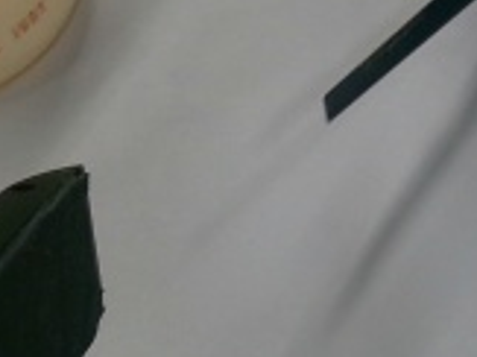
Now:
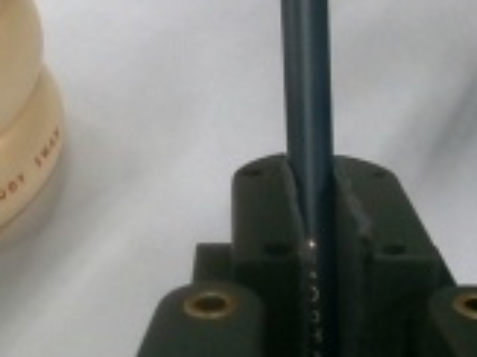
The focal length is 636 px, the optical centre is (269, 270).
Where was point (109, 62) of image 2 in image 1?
out of view
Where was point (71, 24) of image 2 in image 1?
out of view
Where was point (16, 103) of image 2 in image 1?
out of view
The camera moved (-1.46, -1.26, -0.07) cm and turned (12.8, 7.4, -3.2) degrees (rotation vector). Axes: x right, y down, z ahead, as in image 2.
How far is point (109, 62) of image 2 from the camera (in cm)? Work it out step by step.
In image 1: out of view, so can't triangulate
Depth ~ 26.8 cm
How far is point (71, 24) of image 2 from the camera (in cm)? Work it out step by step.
In image 1: out of view, so can't triangulate
Depth ~ 28.2 cm
